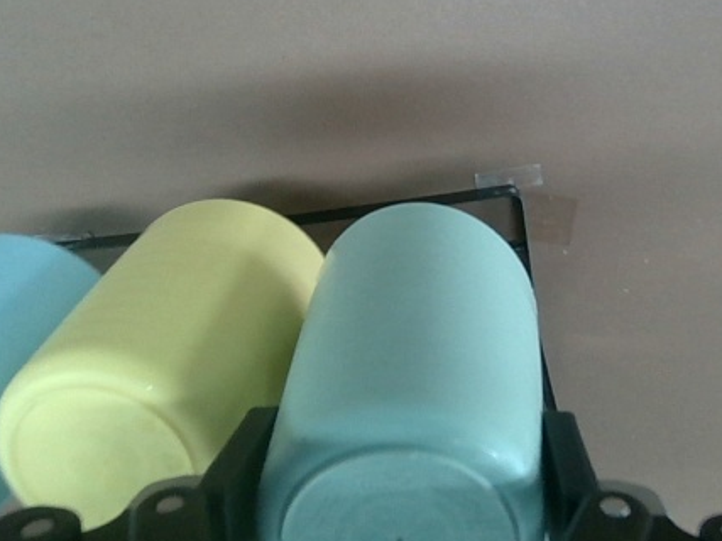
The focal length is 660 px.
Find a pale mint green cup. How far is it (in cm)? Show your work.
Location: (406, 371)
Edge pixels: (281, 404), (543, 404)
Apparent size = 543 − 281 = 262 px
True size ≈ 5.6 cm
Distance from the camera = focal length × true size ÷ apparent size = 660 × 5.6 ÷ 262 = 14.1 cm
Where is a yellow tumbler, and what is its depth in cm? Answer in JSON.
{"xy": [149, 364], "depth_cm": 15.9}
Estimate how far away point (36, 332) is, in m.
0.197
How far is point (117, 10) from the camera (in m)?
0.273
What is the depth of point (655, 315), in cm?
32.1
